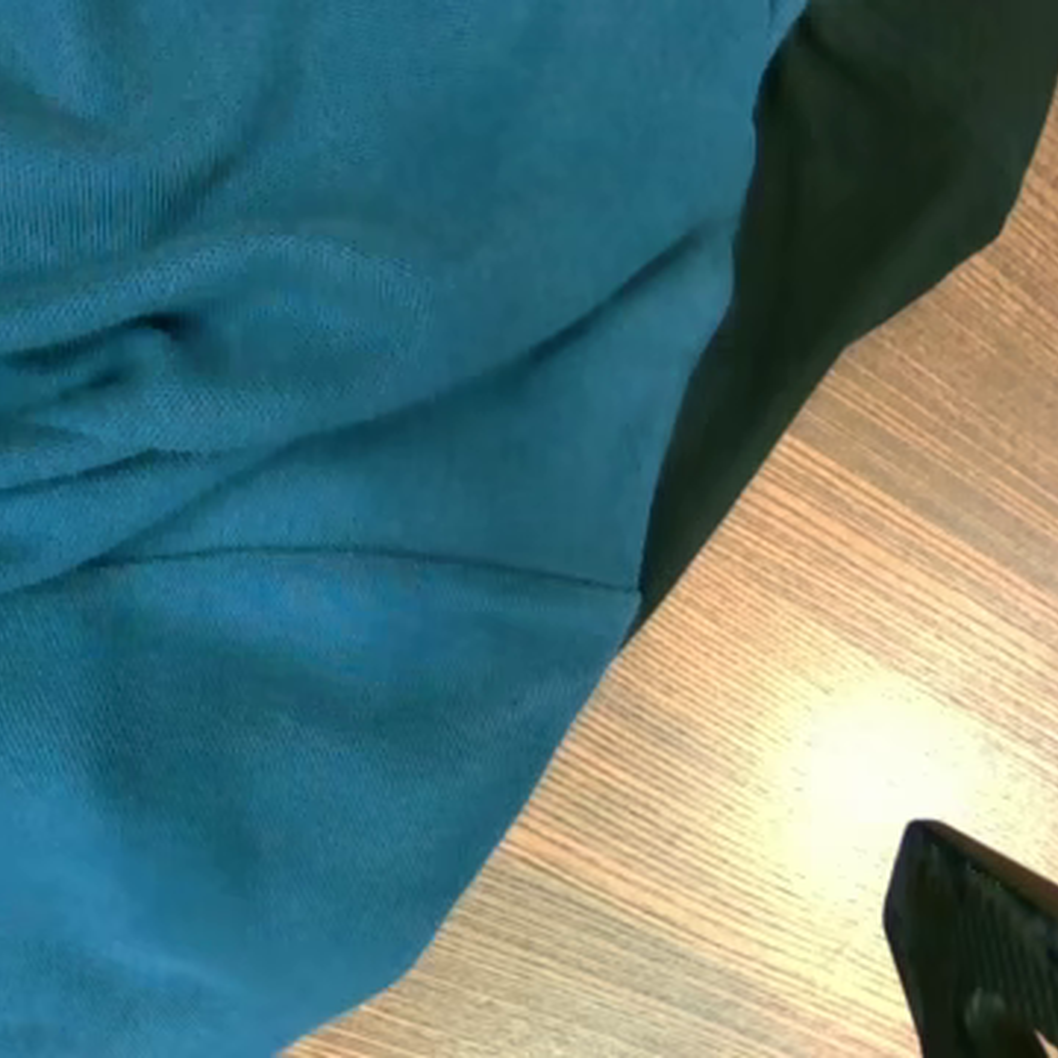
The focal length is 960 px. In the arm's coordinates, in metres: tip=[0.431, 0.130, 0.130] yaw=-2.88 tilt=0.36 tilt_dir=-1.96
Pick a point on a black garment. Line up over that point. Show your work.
Black garment: pixel (909, 86)
Where the gripper would land: (318, 607)
Offset right in the picture ≈ 0.135 m
Offset up in the picture ≈ 0.114 m
Picture right, in the arm's axes = (cos(yaw), sin(yaw)) = (cos(-2.88), sin(-2.88)) = (-0.966, -0.259)
Picture up, in the arm's axes = (-sin(yaw), cos(yaw)) = (0.259, -0.966)
Move = offset right × picture right + offset up × picture up = 0.135 × (-0.966, -0.259) + 0.114 × (0.259, -0.966) = (-0.101, -0.145) m
New position = tip + move = (0.431, 0.130) + (-0.101, -0.145) = (0.330, -0.015) m
Length of the move = √((-0.101)² + (-0.145)²) = 0.177 m
Lined up before moving (within 0.02 m)? 0.177 ≥ 0.02, so no
